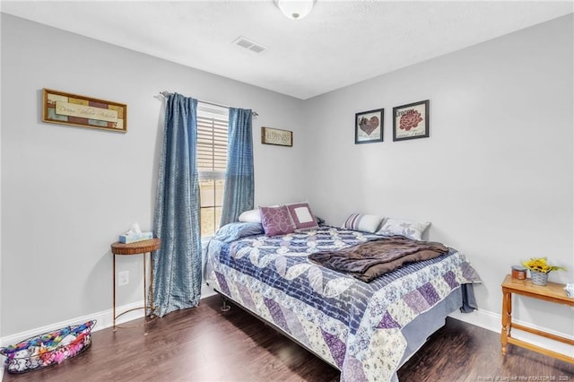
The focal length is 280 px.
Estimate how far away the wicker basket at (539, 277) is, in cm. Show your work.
Opposite edges: (530, 277), (548, 277)
Actual size ≈ 13.3 cm
Apparent size = 548 − 530 = 18 px
Depth = focal length × actual size / apparent size = 280 × 13.3 / 18 = 206.9 cm
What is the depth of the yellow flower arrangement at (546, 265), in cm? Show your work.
Opposite edges: (522, 262), (565, 269)
Actual size ≈ 33.0 cm
Apparent size = √((565 − 522)² + (269 − 262)²) = 44 px
Depth = focal length × actual size / apparent size = 280 × 33.0 / 44 = 210.0 cm
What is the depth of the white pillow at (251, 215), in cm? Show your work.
Opposite edges: (238, 217), (261, 217)
Actual size ≈ 26.4 cm
Apparent size = 261 − 238 = 23 px
Depth = focal length × actual size / apparent size = 280 × 26.4 / 23 = 321.4 cm
